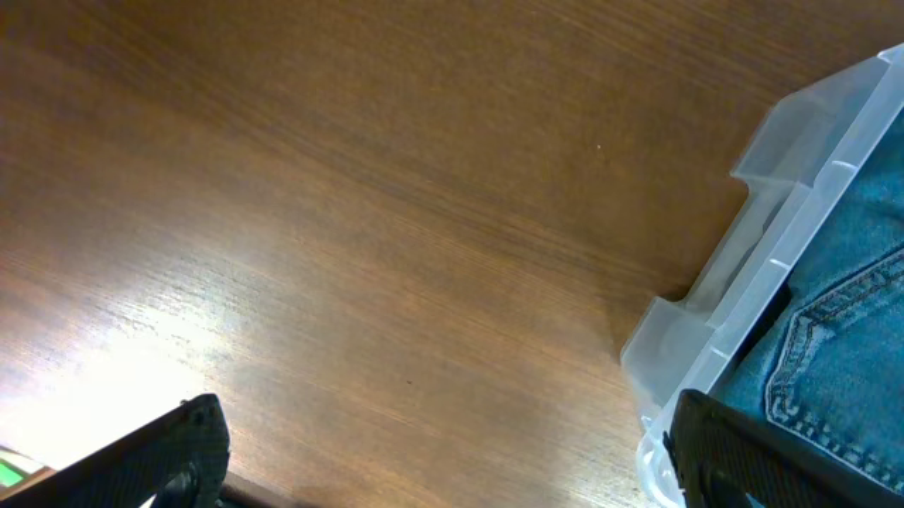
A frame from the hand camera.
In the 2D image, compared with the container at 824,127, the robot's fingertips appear lower.
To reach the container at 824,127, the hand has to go right.
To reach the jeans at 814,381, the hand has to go right.
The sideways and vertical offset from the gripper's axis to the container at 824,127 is 19.2 centimeters right and 2.8 centimeters up.
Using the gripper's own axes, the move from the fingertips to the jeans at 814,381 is 18.7 centimeters right, 9.0 centimeters down and 11.2 centimeters forward.
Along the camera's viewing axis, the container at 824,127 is 23.5 centimeters out.
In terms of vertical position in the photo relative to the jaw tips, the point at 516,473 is further down.
